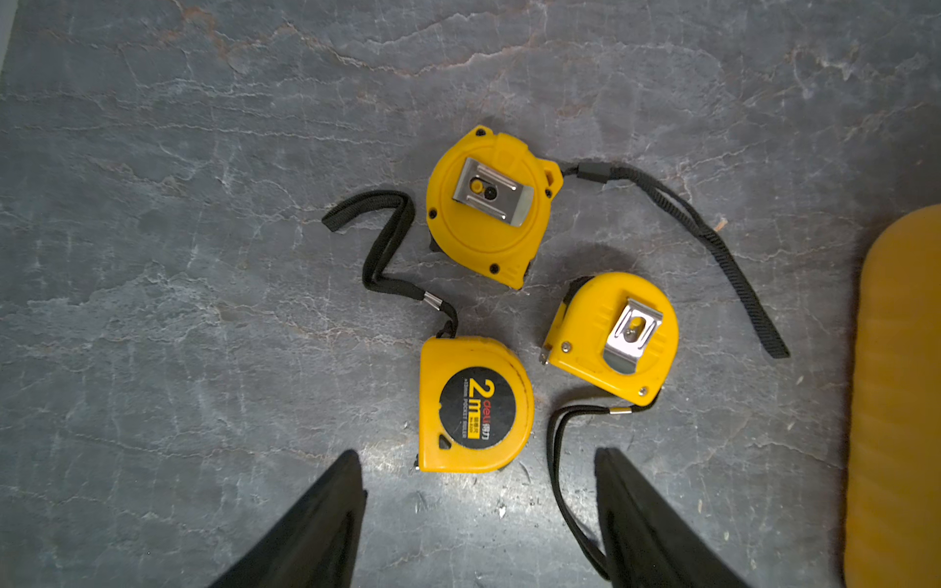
Moving straight along its axis, the tool tip reaches the level of the small tape measure seen at (612, 339) after 6.6 cm.
In this image, the small tape measure seen at (612, 339) sits on the gripper's right.
